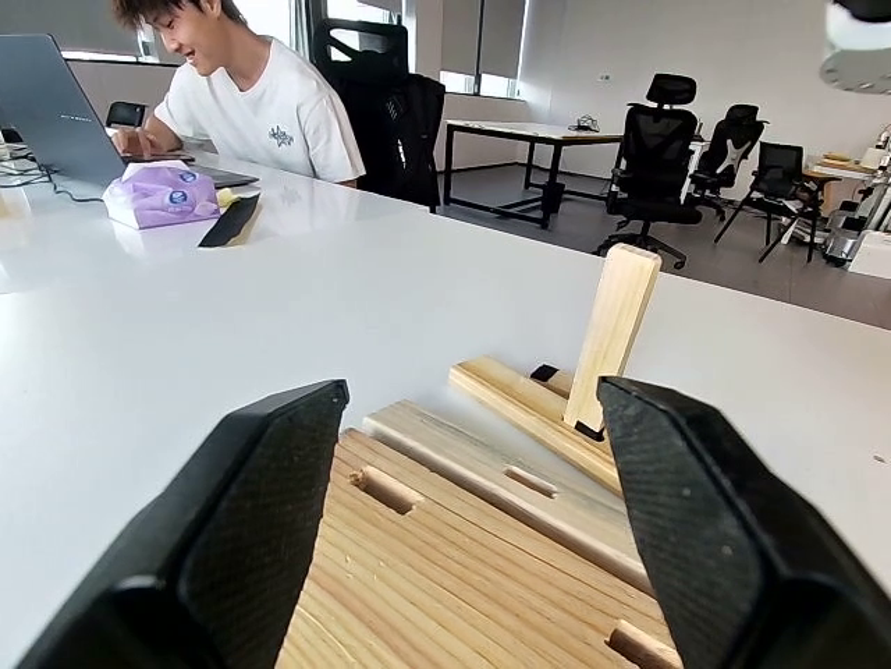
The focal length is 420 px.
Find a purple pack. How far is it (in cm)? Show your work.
Location: (160, 195)
Edge pixels: (157, 162), (163, 226)
Size in the image = sqrt((163 - 157)**2 + (226 - 162)**2) = 64 px
Physical size ~ 8.5 cm
Depth = focal length * physical size / size in the image = 420 * 8.5 / 64 = 55.8 cm
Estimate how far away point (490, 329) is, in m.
0.421
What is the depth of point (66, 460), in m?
0.239
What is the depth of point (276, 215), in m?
0.692
